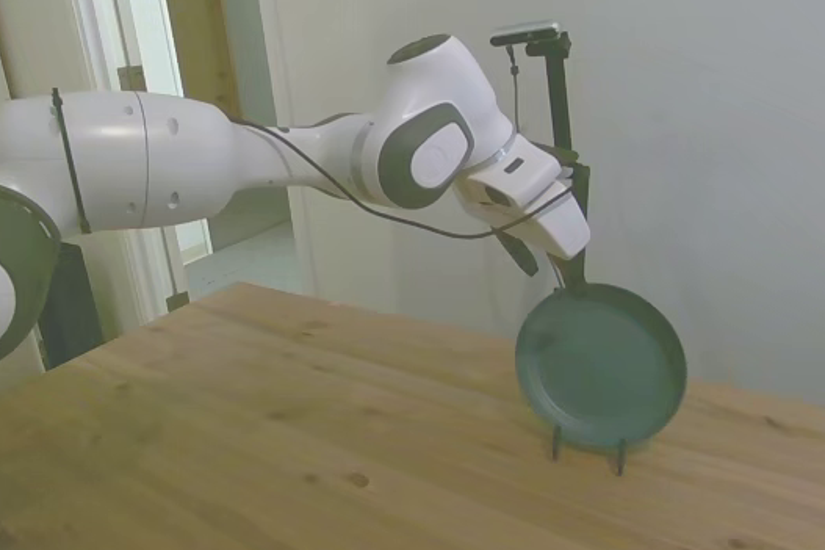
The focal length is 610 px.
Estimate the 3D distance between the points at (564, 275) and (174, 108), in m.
0.455
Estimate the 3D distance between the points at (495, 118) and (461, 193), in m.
0.091
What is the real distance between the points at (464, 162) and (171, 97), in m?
0.277
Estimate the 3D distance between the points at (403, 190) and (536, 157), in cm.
14.8
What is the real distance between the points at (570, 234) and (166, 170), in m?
0.392
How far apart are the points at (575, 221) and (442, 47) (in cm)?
21.4
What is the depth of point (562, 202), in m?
0.596
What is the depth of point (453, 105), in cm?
57.5
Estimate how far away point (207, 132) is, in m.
0.464
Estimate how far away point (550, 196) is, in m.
0.598
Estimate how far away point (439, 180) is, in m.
0.569
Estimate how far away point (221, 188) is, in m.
0.484
